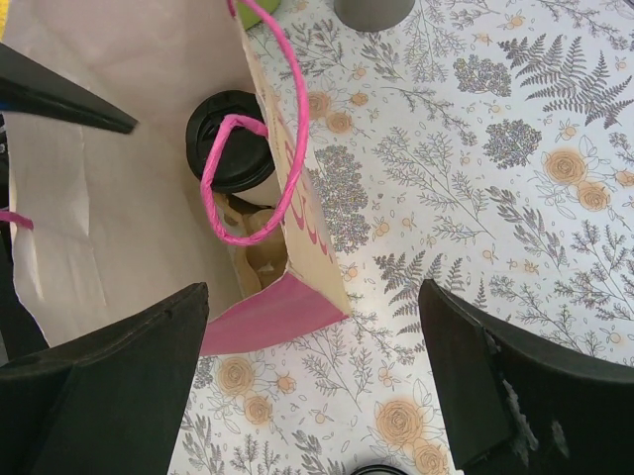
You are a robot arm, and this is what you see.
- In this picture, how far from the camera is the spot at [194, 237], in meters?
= 0.363
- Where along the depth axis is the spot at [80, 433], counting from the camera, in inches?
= 2.8
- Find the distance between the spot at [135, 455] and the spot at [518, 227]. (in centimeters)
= 40.4
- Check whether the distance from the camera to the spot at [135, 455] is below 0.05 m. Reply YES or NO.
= NO
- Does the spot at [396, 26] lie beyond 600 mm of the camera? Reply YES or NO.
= NO
